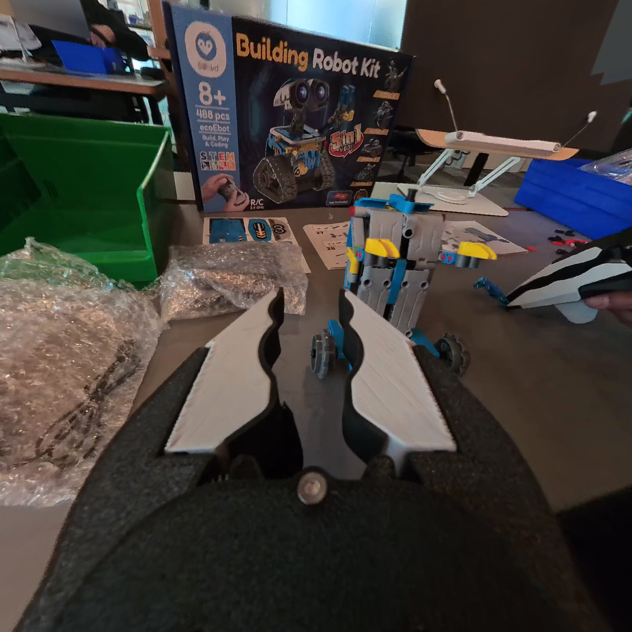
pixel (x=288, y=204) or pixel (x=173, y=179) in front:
pixel (x=173, y=179)
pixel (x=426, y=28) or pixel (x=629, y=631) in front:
pixel (x=629, y=631)
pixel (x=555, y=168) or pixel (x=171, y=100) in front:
pixel (x=555, y=168)
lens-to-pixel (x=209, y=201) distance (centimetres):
42
